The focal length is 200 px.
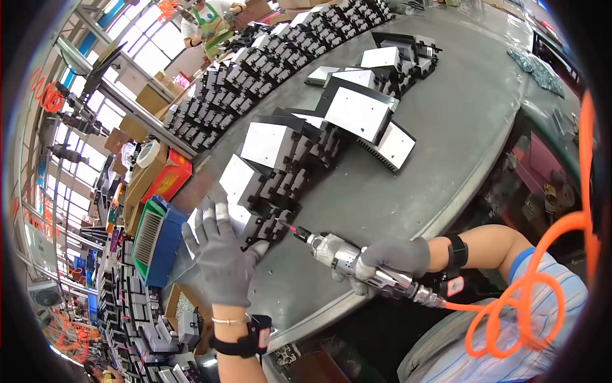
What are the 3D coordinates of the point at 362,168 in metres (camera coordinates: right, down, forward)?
(0.105, -0.041, 0.356)

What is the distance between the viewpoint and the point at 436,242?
0.213 meters

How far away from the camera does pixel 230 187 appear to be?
12.43 inches

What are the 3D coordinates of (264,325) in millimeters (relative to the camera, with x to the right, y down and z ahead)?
(-64, 207, 245)

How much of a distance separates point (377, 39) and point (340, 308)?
2.035 ft

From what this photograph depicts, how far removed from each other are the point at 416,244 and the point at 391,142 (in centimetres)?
17.3

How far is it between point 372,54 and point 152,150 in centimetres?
70.2

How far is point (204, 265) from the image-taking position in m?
0.229

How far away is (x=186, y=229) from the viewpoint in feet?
0.885

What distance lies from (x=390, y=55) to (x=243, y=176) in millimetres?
387

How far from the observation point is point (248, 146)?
30.3 centimetres

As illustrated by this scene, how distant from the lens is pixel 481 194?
2.177 feet

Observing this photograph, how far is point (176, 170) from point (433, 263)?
723 mm

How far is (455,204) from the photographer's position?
0.264m

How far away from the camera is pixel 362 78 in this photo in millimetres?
290

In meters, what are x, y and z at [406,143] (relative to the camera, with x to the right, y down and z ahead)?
(0.172, -0.080, 0.295)

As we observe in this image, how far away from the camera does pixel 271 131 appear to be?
0.275 m

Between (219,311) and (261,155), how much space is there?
0.775ft
